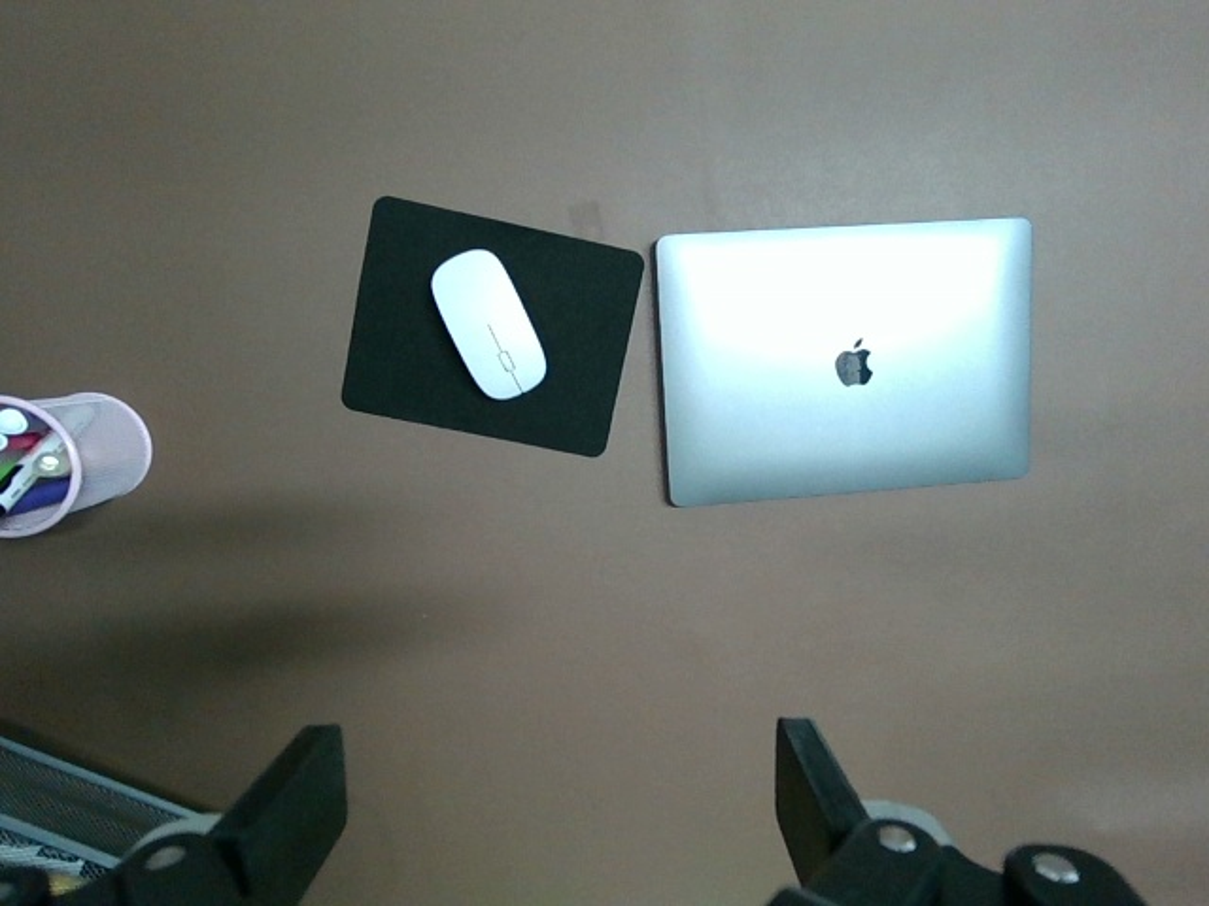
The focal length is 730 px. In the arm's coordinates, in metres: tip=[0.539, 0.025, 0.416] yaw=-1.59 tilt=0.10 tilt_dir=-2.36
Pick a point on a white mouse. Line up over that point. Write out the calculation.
White mouse: pixel (492, 325)
Where the gripper would land: (560, 458)
Offset right in the image ≈ -0.047 m
Offset up in the image ≈ 0.104 m
Image right, in the arm's axes = (cos(yaw), sin(yaw)) = (cos(-1.59), sin(-1.59)) = (-0.019, -1.000)
Image up, in the arm's axes = (-sin(yaw), cos(yaw)) = (1.000, -0.019)
Move = offset right × image right + offset up × image up = -0.047 × (-0.019, -1.000) + 0.104 × (1.000, -0.019) = (0.105, 0.045) m
Target = tip + move = (0.539, 0.025) + (0.105, 0.045) = (0.644, 0.070) m
Length of the move = √(0.105² + 0.045²) = 0.114 m
Lined up already (within 0.02 m)? 0.114 ≥ 0.02, so no
